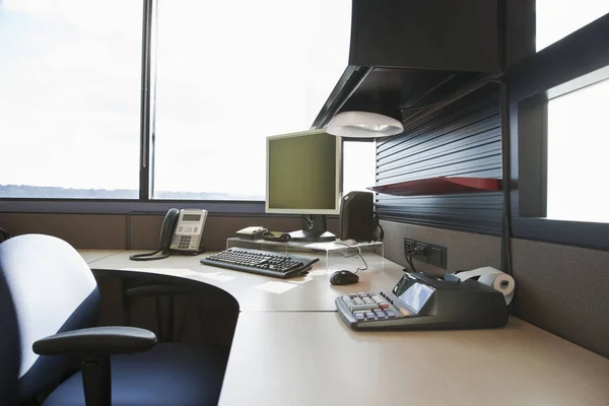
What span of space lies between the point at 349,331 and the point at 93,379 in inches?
22.2

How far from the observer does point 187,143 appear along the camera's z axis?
222 cm

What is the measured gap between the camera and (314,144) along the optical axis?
5.21 ft

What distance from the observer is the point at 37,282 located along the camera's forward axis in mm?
821

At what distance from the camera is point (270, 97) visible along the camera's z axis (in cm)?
225

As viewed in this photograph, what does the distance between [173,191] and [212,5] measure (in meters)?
1.29

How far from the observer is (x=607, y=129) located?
702mm

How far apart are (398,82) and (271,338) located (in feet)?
2.61

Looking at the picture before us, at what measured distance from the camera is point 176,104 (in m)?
2.23

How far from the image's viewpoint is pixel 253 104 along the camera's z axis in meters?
2.23

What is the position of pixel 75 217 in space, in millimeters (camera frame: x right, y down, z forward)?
(-1302, 84, 1939)

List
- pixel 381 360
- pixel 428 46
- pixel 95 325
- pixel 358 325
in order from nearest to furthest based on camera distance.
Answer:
1. pixel 381 360
2. pixel 358 325
3. pixel 428 46
4. pixel 95 325

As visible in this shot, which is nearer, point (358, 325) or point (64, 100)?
point (358, 325)

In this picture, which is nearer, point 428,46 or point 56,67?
point 428,46

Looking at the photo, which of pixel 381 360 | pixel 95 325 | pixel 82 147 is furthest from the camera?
pixel 82 147

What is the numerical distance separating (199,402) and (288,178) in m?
1.05

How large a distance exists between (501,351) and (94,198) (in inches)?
88.4

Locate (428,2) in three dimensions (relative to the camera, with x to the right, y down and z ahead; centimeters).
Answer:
(31, -50, 85)

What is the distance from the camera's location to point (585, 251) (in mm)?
635

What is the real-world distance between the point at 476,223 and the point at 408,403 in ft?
2.16

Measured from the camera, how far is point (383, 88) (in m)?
1.08

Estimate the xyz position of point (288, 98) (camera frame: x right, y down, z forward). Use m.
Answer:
(-0.10, -0.69, 2.25)

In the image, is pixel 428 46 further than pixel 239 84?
No
